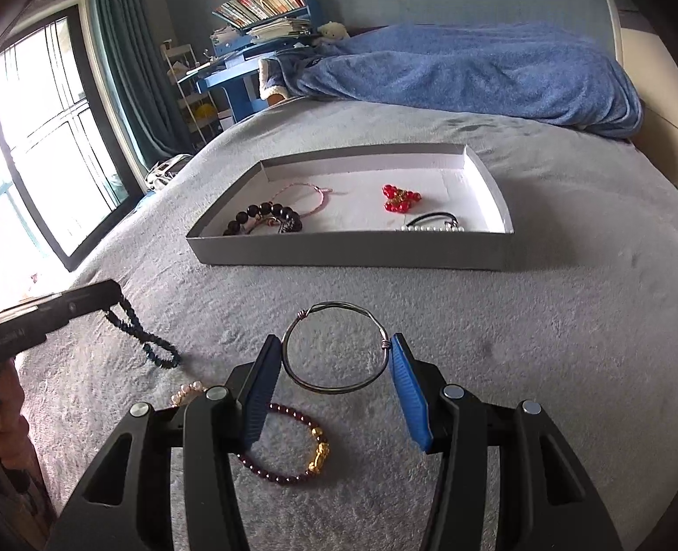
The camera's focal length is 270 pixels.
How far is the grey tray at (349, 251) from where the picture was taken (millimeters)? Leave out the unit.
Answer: 207
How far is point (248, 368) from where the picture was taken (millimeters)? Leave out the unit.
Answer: 91
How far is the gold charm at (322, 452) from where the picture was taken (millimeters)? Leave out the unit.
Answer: 119
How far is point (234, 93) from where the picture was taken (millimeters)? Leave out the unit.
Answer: 1490
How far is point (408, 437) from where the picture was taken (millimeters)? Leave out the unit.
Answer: 122
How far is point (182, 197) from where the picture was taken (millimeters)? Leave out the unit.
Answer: 410
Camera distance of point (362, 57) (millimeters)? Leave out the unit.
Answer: 730
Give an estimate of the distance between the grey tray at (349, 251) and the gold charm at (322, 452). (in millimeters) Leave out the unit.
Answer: 142
